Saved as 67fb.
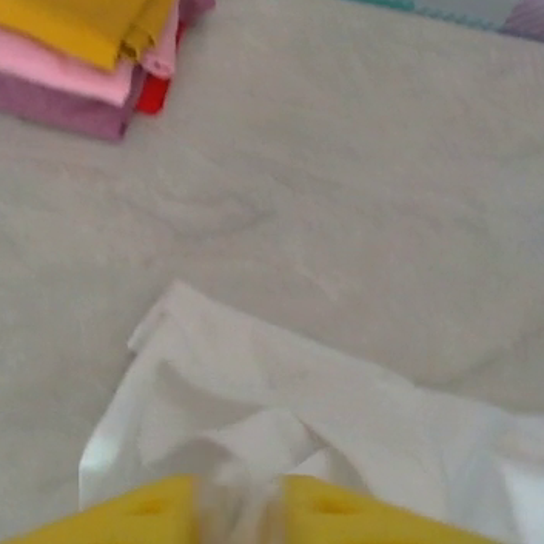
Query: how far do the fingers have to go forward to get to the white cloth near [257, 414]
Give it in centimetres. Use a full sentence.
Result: The approach depth from the fingertips to the white cloth near [257, 414] is about 16cm.
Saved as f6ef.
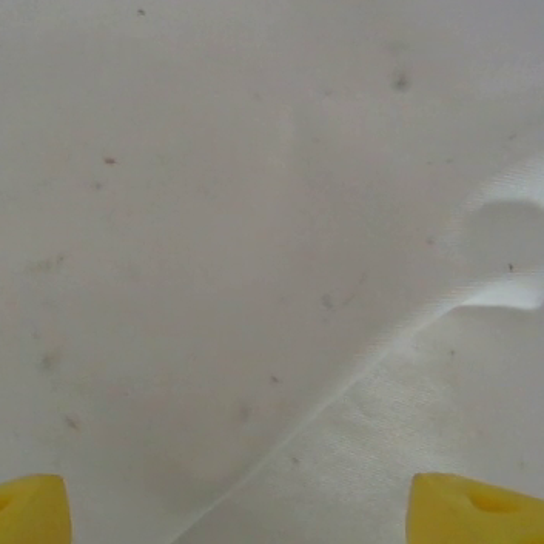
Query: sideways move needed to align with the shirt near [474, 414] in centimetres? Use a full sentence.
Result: To line the gripper up with the shirt near [474, 414], it needs to move 6cm right.
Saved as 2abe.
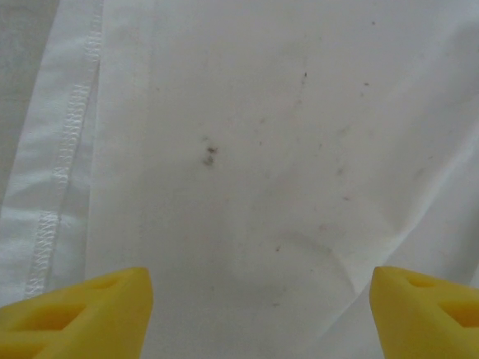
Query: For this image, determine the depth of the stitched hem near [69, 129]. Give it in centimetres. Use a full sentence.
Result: The stitched hem near [69, 129] sits 14cm from the camera.
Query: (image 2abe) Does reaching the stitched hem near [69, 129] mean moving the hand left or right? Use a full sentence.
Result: With the gripper as reference, the stitched hem near [69, 129] sits to the left.
